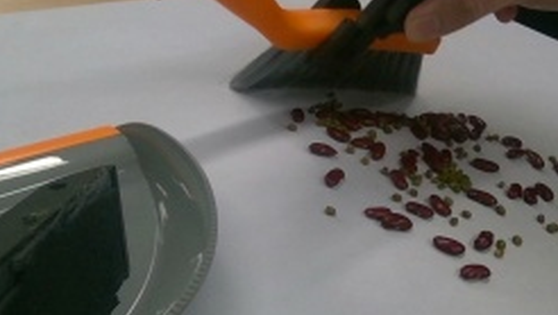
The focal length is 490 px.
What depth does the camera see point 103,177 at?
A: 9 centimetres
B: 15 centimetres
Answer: A
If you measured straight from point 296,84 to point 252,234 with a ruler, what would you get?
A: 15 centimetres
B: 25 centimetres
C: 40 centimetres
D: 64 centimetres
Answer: A
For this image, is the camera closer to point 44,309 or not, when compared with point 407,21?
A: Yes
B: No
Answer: A
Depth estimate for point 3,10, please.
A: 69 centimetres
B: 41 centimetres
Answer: B
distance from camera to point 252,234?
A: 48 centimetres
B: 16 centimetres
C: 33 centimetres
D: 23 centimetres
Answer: D
